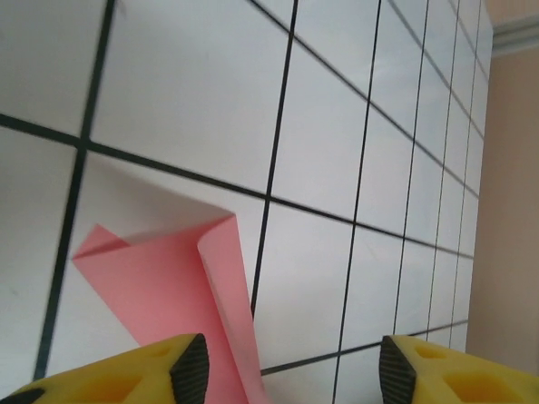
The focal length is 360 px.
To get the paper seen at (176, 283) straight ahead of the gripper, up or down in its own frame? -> Down.
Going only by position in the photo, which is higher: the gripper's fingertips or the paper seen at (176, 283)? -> The paper seen at (176, 283).
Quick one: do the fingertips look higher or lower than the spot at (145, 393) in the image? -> Higher.
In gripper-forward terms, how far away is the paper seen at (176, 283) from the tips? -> 0.064 metres.
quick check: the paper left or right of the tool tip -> Left.
